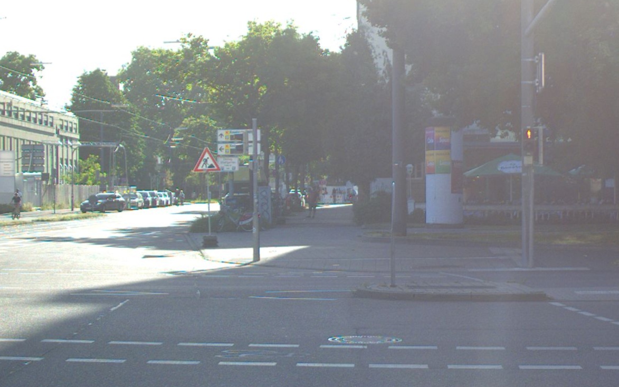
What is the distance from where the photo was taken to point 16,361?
16.3 metres

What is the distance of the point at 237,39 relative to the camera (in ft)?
258

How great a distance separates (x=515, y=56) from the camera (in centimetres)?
4759

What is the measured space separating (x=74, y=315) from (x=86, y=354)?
4.49 metres

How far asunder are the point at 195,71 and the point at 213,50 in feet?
4.22

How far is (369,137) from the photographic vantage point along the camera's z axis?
238ft

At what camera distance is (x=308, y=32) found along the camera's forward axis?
76.7m

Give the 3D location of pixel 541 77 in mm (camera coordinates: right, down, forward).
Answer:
(5192, -2586, 40443)

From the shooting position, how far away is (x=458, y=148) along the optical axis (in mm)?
66184

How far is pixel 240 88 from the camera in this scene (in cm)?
7951

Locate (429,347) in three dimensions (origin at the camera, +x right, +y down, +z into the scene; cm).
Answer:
(122, 155, 1824)

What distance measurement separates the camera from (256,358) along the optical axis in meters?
17.0

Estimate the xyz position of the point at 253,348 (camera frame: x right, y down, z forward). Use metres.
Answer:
(-0.56, 1.53, 18.06)

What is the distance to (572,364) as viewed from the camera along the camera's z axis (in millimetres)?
16692
